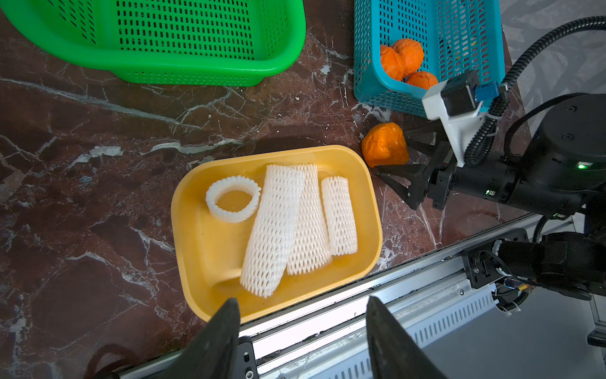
How much extra distance from the camera does pixel (187, 16) have compared with pixel (534, 161) (mm)?
Answer: 94
What's the depth to the teal basket at (373, 95) (mm)?
Answer: 334
Give me the range from the camera to pixel (72, 233). In mm, please.
Answer: 236
